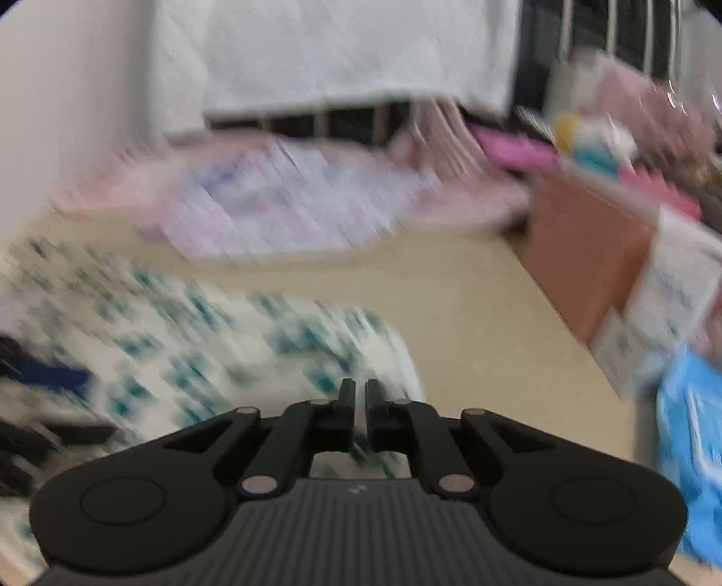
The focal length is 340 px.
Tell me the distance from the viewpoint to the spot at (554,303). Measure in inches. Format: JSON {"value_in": 12.0}
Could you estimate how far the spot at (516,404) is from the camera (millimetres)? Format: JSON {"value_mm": 200}
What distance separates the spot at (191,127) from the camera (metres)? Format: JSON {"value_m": 0.583}
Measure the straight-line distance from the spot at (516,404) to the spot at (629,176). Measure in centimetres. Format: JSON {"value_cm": 24.6}
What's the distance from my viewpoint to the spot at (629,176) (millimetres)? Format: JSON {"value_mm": 227}
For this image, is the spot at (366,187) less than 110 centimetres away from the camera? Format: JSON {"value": true}
